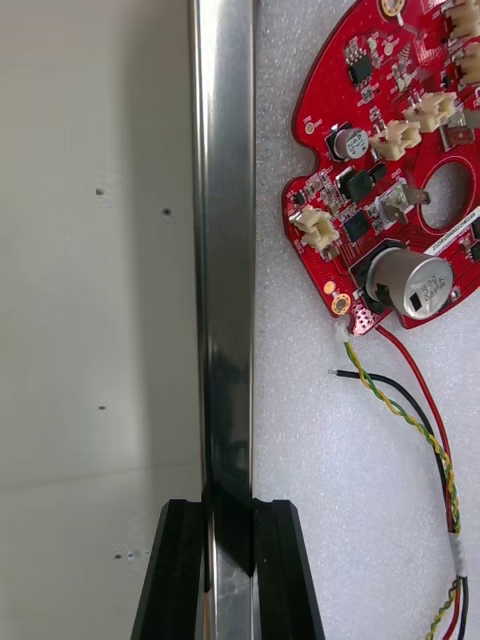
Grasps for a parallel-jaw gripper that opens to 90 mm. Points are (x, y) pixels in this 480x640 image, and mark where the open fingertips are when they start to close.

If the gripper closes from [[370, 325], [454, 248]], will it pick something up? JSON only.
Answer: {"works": true}

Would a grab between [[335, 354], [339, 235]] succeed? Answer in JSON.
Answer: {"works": false, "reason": "misses"}

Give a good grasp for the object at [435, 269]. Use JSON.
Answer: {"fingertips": [[387, 343], [433, 220]]}

